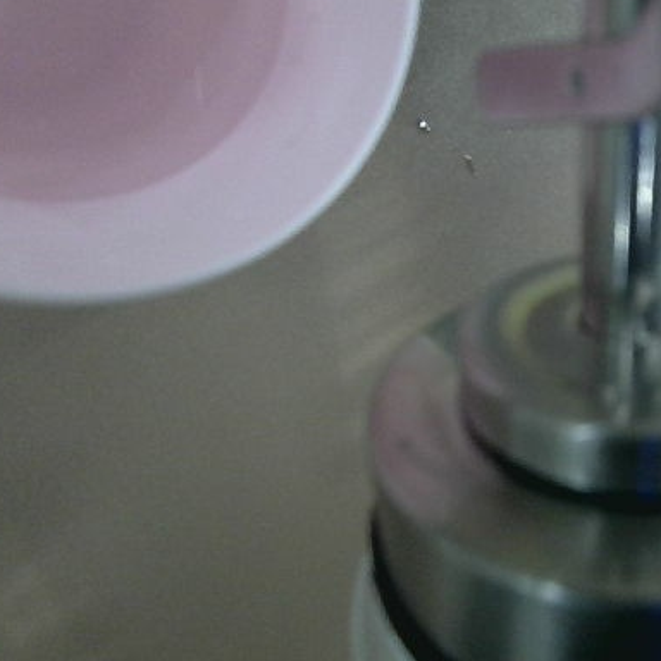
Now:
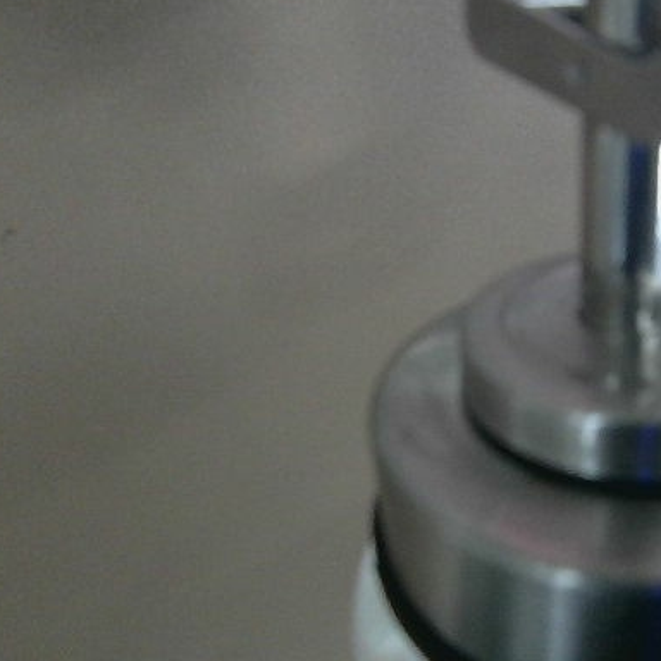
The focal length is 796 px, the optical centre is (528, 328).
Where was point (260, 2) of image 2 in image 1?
[152, 300]
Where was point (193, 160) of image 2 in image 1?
[104, 450]
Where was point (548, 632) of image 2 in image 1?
moved
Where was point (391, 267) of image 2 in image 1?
[336, 515]
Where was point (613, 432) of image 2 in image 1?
moved
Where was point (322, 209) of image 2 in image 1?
[249, 472]
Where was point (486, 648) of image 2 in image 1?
moved
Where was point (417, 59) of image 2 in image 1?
[325, 319]
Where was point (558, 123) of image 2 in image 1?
hidden
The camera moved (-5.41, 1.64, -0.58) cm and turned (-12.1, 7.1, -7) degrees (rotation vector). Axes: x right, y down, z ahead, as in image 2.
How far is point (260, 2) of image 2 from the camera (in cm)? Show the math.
Match in image 1: (152, 300)
Lens distortion: small
With the camera's turn undone = (152, 300) rotated by (12.1, -7.1, 7) degrees = (23, 62)
Parallax in x = 23 - 260 = -237 px
Pixels from centre = 23 - 528 = -505 px
Depth = (focal length * move right - pixels from centre * move ahead) / parallax = (796 * (-5.41) - (-505) * (-0.58)) / (-237) = (-4306.36 - 292.9) / (-237) = -4599.26 / (-237) = 19.4 cm
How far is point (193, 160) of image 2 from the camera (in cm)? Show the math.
Match in image 1: (104, 450)
Lens distortion: small
With the camera's turn undone = (104, 450) rotated by (12.1, -7.1, 7) degrees = (-33, 221)
Parallax in x = -33 - 193 = -226 px
Pixels from centre = -33 - 528 = -561 px
Depth = (focal length * move right - pixels from centre * move ahead) / parallax = (796 * (-5.41) - (-561) * (-0.58)) / (-226) = (-4306.36 - 325.38) / (-226) = -4631.74 / (-226) = 20.5 cm
